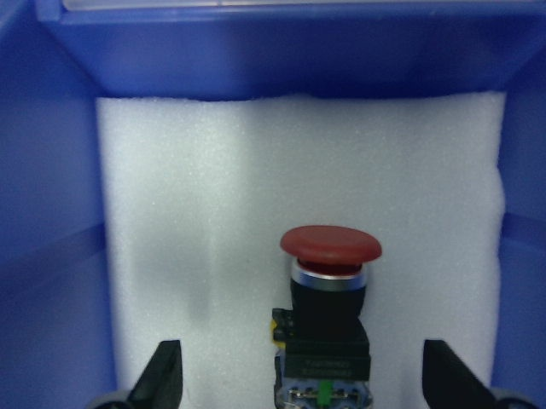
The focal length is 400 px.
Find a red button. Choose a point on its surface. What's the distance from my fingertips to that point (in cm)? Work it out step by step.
Where the fingertips would meet: at (305, 347), depth ≈ 16.0 cm
Red button: at (317, 244), depth ≈ 14.8 cm
Forward = object depth - fingertip depth = 14.8 - 16.0 = -1.2 cm
Right of the fingertips ≈ 0.3 cm
Down from the fingertips ≈ -4.3 cm
Total distance = sqrt(forward^2 + right^2 + down^2) = sqrt((-1.2)^2 + 0.3^2 + (-4.3)^2) = 4.5 cm
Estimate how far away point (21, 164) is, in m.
0.129
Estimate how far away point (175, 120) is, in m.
0.171
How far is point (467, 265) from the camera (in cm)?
17.9
